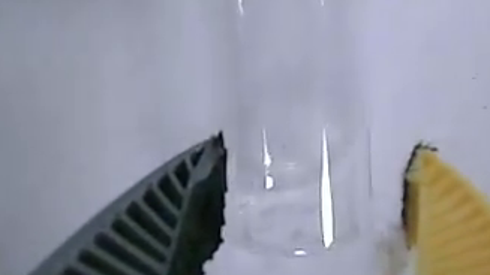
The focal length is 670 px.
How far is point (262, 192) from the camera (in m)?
0.204
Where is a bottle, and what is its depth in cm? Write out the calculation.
Location: (298, 144)
Opposite edges: (224, 34), (353, 29)
Size in pixels = √((353 − 224)² + (34 − 29)²) = 129 px
True size ≈ 3.9 cm
Depth = focal length × true size / size in pixels = 670 × 3.9 / 129 = 20.3 cm
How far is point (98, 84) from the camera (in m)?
0.194
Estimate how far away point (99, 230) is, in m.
0.100
